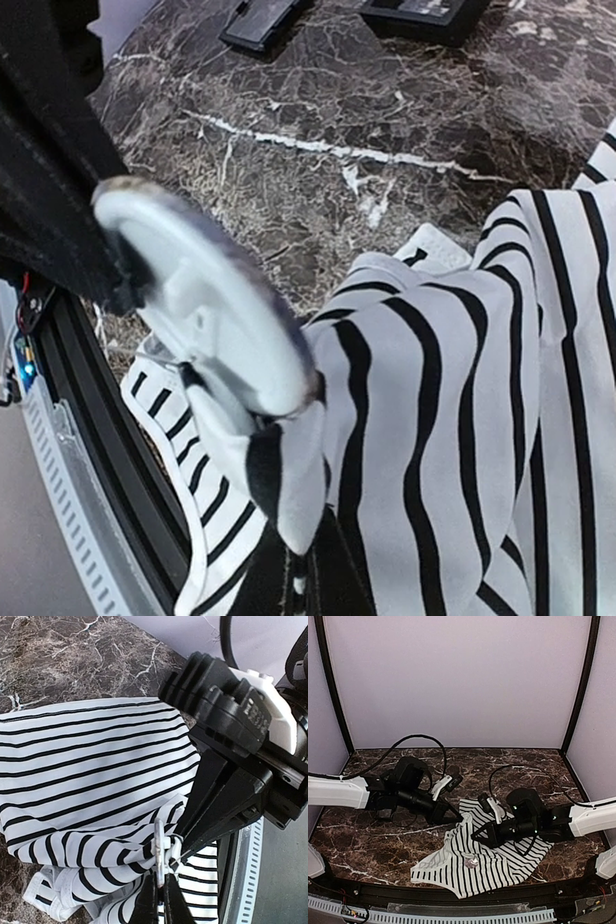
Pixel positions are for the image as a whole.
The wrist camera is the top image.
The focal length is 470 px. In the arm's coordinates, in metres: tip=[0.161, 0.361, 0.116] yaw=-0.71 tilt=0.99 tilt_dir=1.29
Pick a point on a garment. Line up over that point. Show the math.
Garment: at (535, 409)
Where the gripper would land: (436, 500)
Offset right in the image ≈ 0.045 m
Offset up in the image ≈ 0.028 m
Image right, in the arm's axes = (cos(yaw), sin(yaw)) = (cos(-0.71), sin(-0.71)) = (0.758, -0.652)
Image up, in the arm's axes = (-sin(yaw), cos(yaw)) = (0.652, 0.758)
Move = offset right × image right + offset up × image up = 0.045 × (0.758, -0.652) + 0.028 × (0.652, 0.758) = (0.052, -0.008) m
New position = tip + move = (0.161, 0.361) + (0.052, -0.008) = (0.213, 0.353) m
Length of the move = √(0.052² + (-0.008)²) = 0.053 m
Lined up before the move (within 0.02 m)? 0.053 ≥ 0.02, so no
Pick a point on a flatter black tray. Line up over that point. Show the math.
Flatter black tray: at (265, 16)
Where the gripper would land: (436, 500)
Offset right in the image ≈ -0.084 m
Offset up in the image ≈ 0.342 m
Image right, in the arm's axes = (cos(yaw), sin(yaw)) = (cos(-0.71), sin(-0.71)) = (0.758, -0.652)
Image up, in the arm's axes = (-sin(yaw), cos(yaw)) = (0.652, 0.758)
Move = offset right × image right + offset up × image up = -0.084 × (0.758, -0.652) + 0.342 × (0.652, 0.758) = (0.159, 0.314) m
New position = tip + move = (0.161, 0.361) + (0.159, 0.314) = (0.320, 0.675) m
Length of the move = √(0.159² + 0.314²) = 0.352 m
Lined up before the move (within 0.02 m)? 0.352 ≥ 0.02, so no
